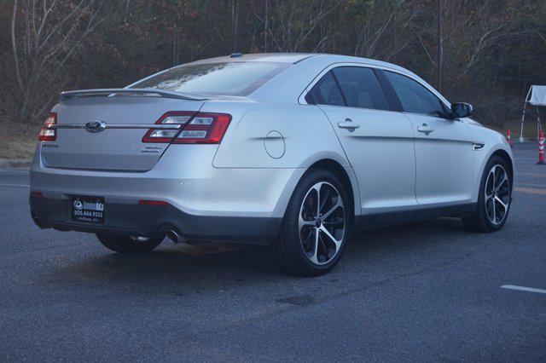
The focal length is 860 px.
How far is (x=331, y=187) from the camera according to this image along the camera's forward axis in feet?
20.9

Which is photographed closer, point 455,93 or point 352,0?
point 352,0

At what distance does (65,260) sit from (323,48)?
3249cm

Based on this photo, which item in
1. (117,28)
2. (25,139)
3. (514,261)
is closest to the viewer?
(514,261)

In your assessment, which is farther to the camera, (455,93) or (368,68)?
(455,93)

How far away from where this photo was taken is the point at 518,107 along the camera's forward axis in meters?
51.2

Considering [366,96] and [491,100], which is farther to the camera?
[491,100]

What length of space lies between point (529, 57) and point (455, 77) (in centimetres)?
924

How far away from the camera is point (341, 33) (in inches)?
1517

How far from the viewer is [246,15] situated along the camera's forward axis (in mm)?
38688

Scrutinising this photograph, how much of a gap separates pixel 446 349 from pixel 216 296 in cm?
173

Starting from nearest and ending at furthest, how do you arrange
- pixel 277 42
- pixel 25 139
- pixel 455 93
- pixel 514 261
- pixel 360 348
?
pixel 360 348 < pixel 514 261 < pixel 25 139 < pixel 277 42 < pixel 455 93

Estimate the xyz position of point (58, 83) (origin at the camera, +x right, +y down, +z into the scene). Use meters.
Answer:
(-7.10, -3.26, 28.42)

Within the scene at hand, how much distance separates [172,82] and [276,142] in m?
1.29

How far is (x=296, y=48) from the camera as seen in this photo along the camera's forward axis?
1400 inches

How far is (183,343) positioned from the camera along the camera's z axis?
456cm

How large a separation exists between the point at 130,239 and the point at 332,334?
110 inches

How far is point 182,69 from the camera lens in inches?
282

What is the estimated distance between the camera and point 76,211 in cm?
589

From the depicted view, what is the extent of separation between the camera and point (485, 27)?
4597 cm

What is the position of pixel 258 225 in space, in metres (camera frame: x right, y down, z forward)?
(-0.10, 0.29, 5.75)

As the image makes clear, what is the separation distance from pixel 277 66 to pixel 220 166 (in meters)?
1.37

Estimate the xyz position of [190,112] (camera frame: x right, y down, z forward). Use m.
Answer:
(-0.54, -0.45, 5.60)
